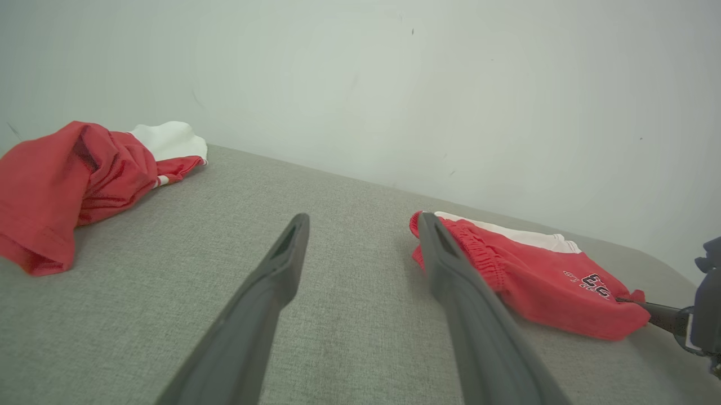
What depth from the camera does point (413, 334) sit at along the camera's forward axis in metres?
0.226

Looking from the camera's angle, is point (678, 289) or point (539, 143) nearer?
point (678, 289)

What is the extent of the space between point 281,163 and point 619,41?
66.8 centimetres

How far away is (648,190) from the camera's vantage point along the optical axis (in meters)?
0.644

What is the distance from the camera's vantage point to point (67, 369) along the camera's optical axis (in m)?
0.155

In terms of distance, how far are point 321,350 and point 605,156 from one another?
741 mm

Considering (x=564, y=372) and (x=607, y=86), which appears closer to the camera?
(x=564, y=372)

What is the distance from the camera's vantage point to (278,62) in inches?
21.29

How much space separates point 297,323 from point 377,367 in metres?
0.066

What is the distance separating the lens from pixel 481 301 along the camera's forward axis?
6.9 centimetres

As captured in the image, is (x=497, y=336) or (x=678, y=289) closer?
(x=497, y=336)

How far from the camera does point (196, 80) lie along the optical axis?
0.559 m

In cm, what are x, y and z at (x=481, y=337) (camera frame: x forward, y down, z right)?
(6.2, 2.8, 2.7)

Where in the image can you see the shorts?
[535,275]

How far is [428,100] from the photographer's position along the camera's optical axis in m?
0.567

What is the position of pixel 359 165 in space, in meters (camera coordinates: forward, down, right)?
(0.638, -0.117, -0.010)

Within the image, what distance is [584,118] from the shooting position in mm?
574

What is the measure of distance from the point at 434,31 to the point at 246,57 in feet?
1.197
